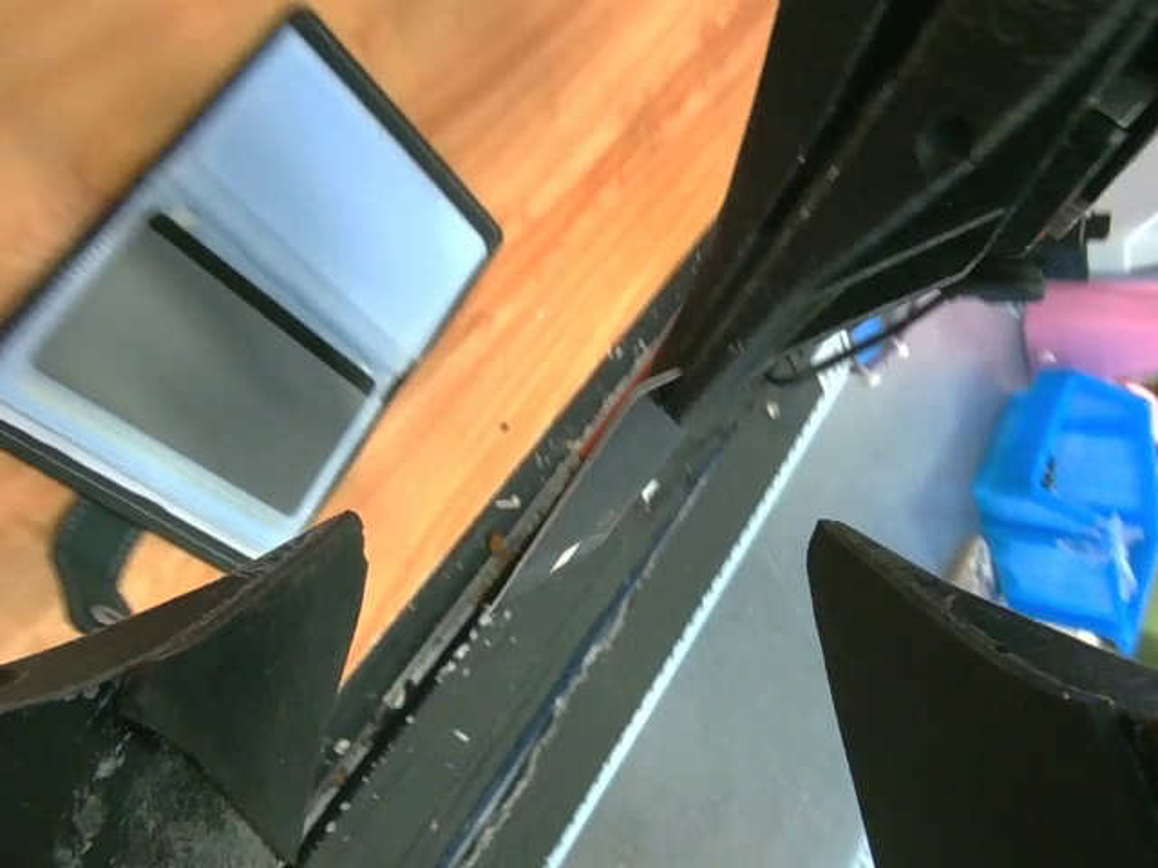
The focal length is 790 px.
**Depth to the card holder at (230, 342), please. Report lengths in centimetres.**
about 23.3 centimetres

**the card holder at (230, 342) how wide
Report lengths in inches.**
about 3.8 inches

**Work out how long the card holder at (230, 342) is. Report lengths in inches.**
about 6.0 inches

